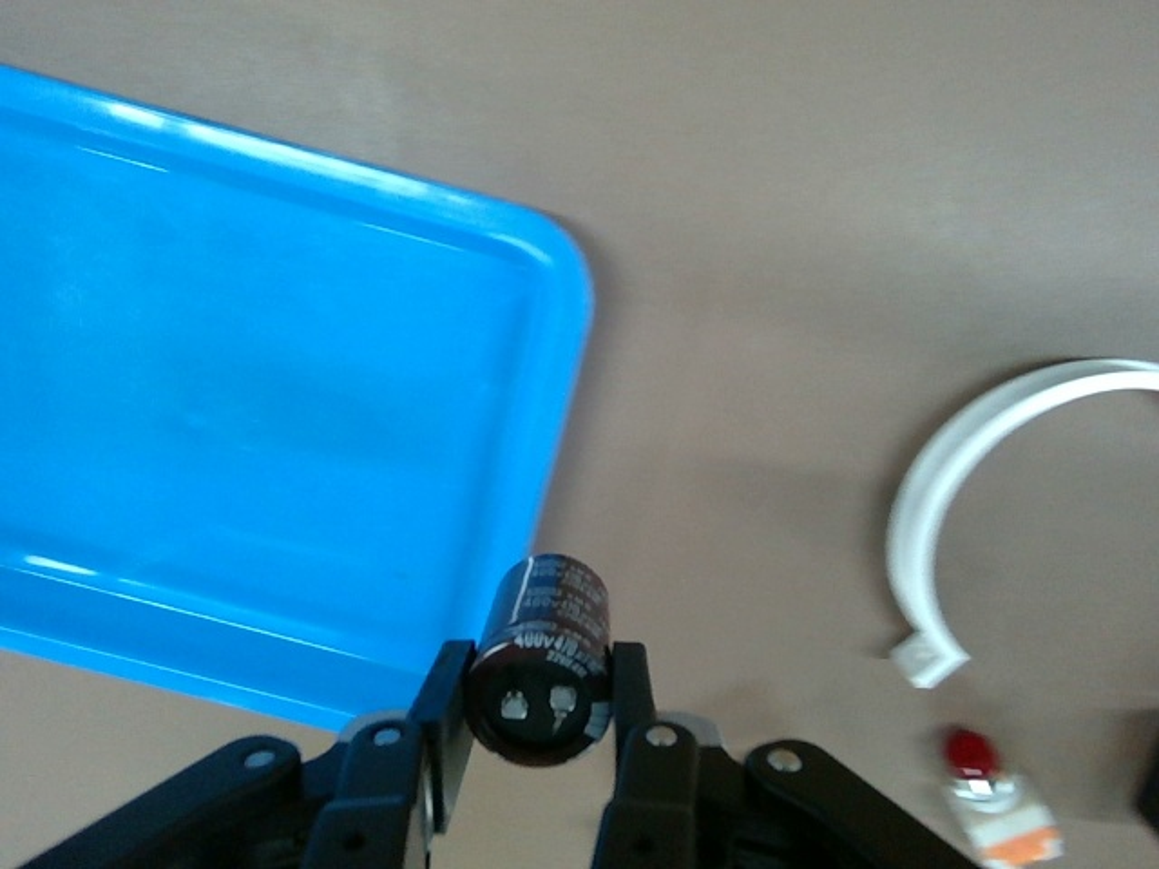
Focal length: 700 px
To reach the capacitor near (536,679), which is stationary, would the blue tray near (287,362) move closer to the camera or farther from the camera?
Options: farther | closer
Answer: closer
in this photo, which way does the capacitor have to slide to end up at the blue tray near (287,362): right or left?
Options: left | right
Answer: left
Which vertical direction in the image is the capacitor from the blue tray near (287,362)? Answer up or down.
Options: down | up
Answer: down
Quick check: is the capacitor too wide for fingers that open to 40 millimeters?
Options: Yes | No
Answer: No
